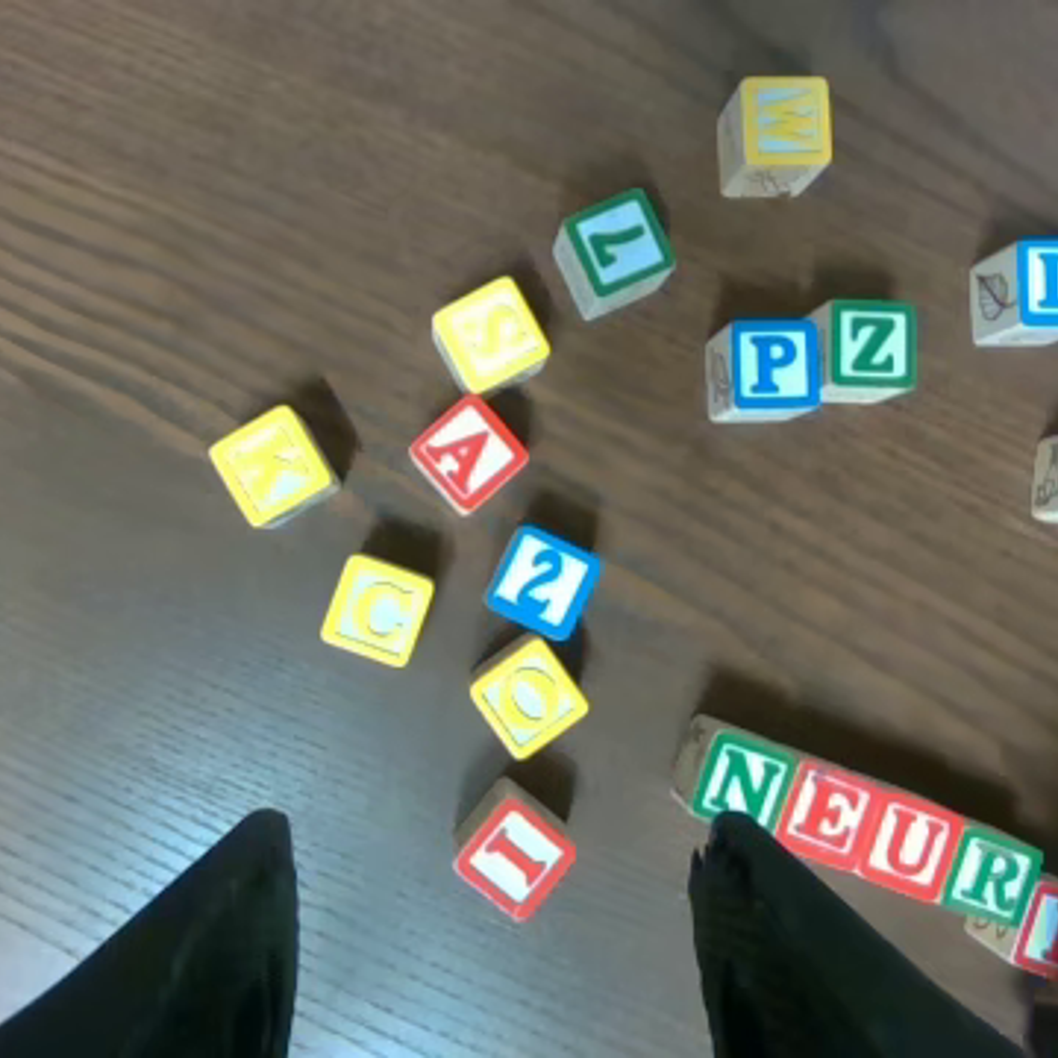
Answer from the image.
1. If this image loads line by line from the top down, which of the yellow cube at (x=524, y=692) or the yellow block at (x=268, y=459) appears on screen first?
The yellow block.
2. Pick the item nearer the photo's left edge: the yellow cube at (x=524, y=692) or the yellow block at (x=268, y=459)?
The yellow block.
3. Suppose the picture is mirrored top-to-bottom. Is the yellow block at (x=268, y=459) then to the right or left of the yellow cube at (x=524, y=692)?
Left.
